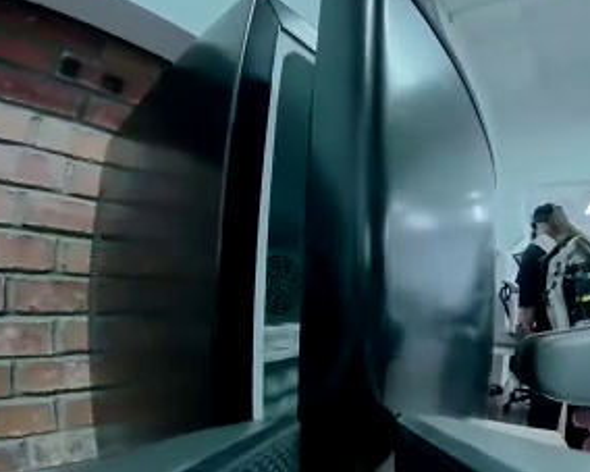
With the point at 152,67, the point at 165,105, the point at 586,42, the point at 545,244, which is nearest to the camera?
the point at 165,105

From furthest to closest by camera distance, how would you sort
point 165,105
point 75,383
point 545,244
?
point 545,244 > point 75,383 > point 165,105

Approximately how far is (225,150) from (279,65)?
6.5 cm

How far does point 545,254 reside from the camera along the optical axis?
3.571ft

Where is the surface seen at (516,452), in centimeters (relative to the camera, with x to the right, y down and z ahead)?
(5.2, 5.2, 5.4)

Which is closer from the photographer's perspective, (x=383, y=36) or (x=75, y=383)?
(x=383, y=36)

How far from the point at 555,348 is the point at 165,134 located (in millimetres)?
225

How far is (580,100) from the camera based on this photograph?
84.49 inches

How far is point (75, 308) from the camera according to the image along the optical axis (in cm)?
44.1

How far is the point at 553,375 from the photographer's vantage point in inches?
3.14

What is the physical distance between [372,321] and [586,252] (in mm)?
1415

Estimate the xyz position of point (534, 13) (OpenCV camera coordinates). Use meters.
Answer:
(1.688, -1.703, 1.651)

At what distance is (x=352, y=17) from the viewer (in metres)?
0.108

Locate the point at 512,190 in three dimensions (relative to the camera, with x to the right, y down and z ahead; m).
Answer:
(2.119, -0.487, 2.642)

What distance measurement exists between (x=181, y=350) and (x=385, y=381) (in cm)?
10.0

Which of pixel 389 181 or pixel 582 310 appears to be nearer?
pixel 389 181

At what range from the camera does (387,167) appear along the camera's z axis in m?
0.101

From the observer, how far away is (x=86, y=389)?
1.413ft

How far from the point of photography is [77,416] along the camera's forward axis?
16.26 inches

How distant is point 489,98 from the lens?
103.99 inches

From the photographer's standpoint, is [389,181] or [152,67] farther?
[152,67]

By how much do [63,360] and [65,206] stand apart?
0.764ft

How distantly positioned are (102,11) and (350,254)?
550mm
